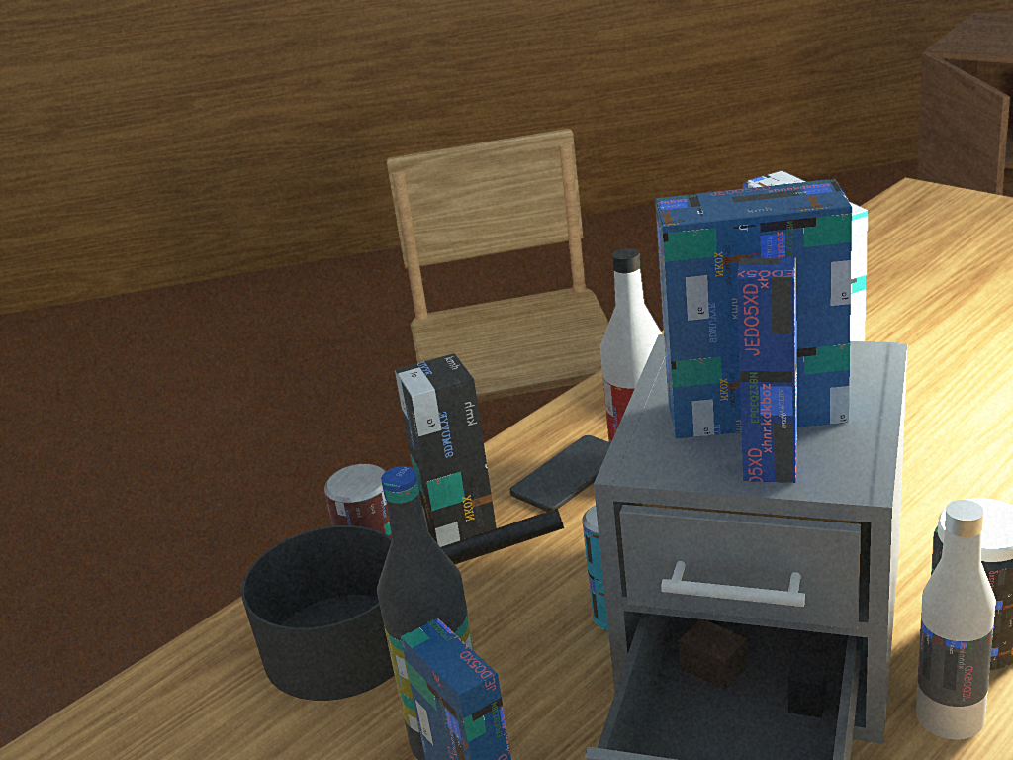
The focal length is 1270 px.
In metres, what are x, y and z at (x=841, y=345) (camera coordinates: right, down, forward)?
(0.289, -0.029, 1.096)

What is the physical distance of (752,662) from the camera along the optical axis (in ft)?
4.026

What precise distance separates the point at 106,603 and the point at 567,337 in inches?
48.28

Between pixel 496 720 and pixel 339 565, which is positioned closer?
pixel 496 720

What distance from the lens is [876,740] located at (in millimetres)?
1145

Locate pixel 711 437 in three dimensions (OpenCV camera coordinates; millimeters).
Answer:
(184, 52, 1139)

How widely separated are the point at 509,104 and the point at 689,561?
136.78 inches

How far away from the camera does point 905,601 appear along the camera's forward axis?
1306 millimetres

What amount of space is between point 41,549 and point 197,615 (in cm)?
56.1

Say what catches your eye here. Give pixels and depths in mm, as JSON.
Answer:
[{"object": "pot", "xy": [338, 592], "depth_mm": 1415}]

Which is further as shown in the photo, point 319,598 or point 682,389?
point 319,598

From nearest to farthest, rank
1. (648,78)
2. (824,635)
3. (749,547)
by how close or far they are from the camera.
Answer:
1. (749,547)
2. (824,635)
3. (648,78)

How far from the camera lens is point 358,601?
4.613ft

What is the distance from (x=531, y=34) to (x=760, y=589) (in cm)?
350.0

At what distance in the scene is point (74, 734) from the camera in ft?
4.197

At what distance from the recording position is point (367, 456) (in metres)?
3.349

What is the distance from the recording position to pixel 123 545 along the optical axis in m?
3.123

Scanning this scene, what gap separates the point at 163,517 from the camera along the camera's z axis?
3213 millimetres
